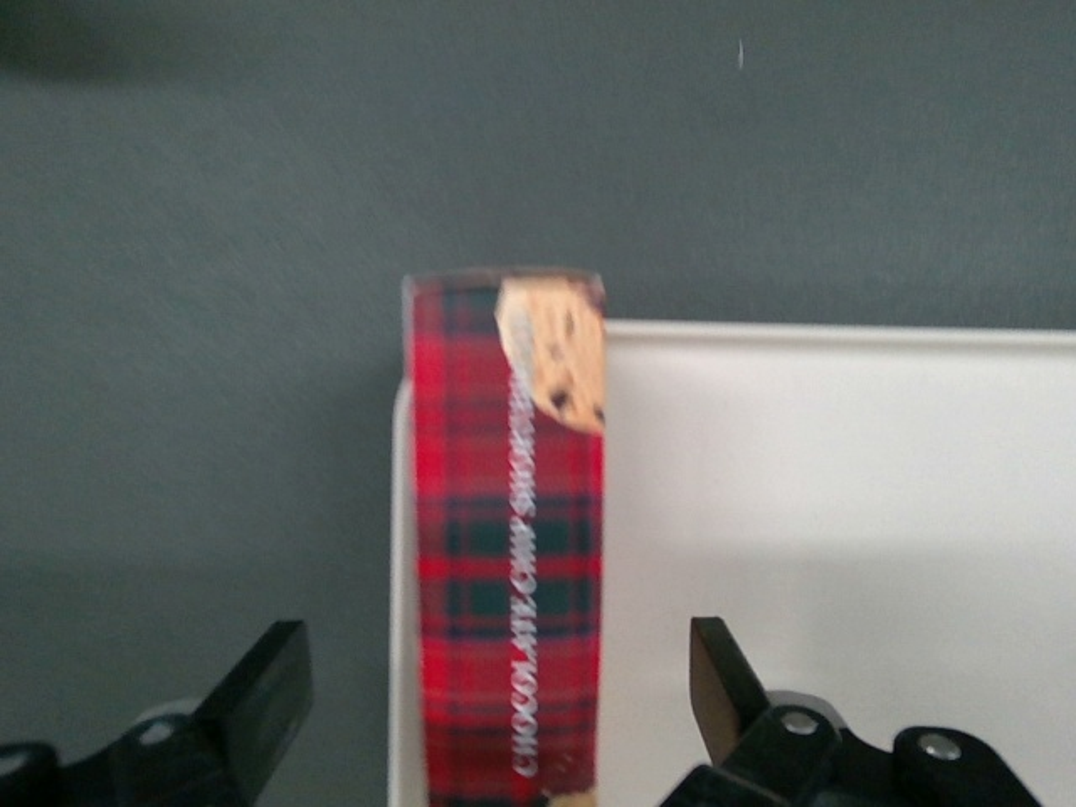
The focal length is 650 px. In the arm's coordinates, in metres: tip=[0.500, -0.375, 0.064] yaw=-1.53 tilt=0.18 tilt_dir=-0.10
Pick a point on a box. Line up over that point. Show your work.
Box: at (503, 555)
Spot straight below the gripper: (494, 621)
Error right in the image: about 0.004 m
Error up in the image: about 0.023 m
Image right, in the arm's axes = (cos(yaw), sin(yaw)) = (cos(-1.53), sin(-1.53)) = (0.041, -0.999)
Image up, in the arm's axes = (-sin(yaw), cos(yaw)) = (0.999, 0.041)
Move = error right * image right + error up * image up = 0.004 * (0.041, -0.999) + 0.023 * (0.999, 0.041) = (0.023, -0.003) m
Target = tip + move = (0.500, -0.375) + (0.023, -0.003) = (0.523, -0.378) m
Distance to move = sqrt(0.023^2 + (-0.003)^2) = 0.023 m
Lined up already (within 0.02 m)? 0.023 >= 0.02, so no
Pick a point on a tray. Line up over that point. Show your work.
Tray: at (841, 538)
Spot straight below the gripper: (494, 621)
Error right in the image: about 0.122 m
Error up in the image: about 0.006 m
Image right, in the arm's axes = (cos(yaw), sin(yaw)) = (cos(-1.53), sin(-1.53)) = (0.041, -0.999)
Image up, in the arm's axes = (-sin(yaw), cos(yaw)) = (0.999, 0.041)
Move = error right * image right + error up * image up = 0.122 * (0.041, -0.999) + 0.006 * (0.999, 0.041) = (0.011, -0.122) m
Target = tip + move = (0.500, -0.375) + (0.011, -0.122) = (0.511, -0.497) m
Distance to move = sqrt(0.011^2 + (-0.122)^2) = 0.122 m
Lined up already (within 0.02 m)? 0.122 >= 0.02, so no
